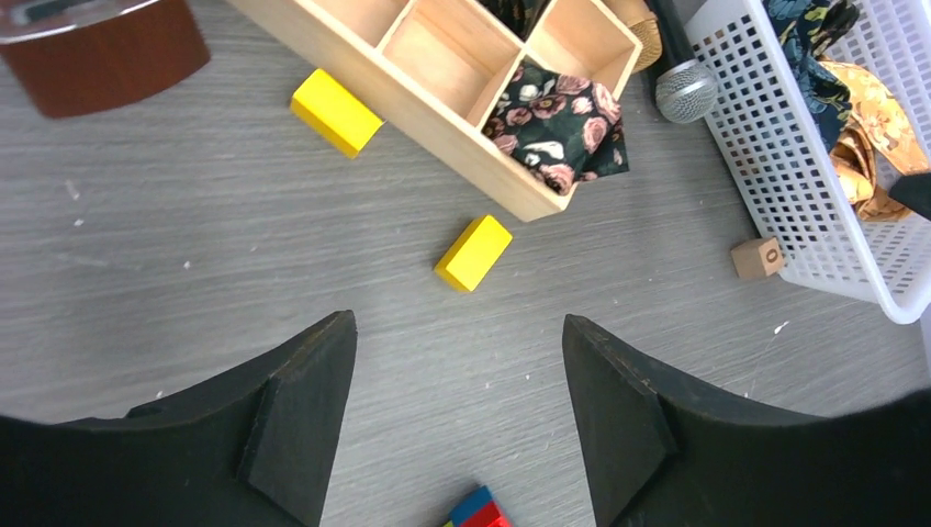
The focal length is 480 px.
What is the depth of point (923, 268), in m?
0.441
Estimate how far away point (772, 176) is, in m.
0.424
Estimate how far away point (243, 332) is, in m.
0.281
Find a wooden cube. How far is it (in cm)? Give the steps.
Location: (756, 257)
Edge pixels: (752, 239), (763, 277)
Size in pixels = √((763 - 752)² + (277 - 239)²) = 40 px
Physical size ≈ 3.8 cm
Distance from the camera = focal length · physical size / size in pixels = 480 · 3.8 / 40 = 45.6 cm
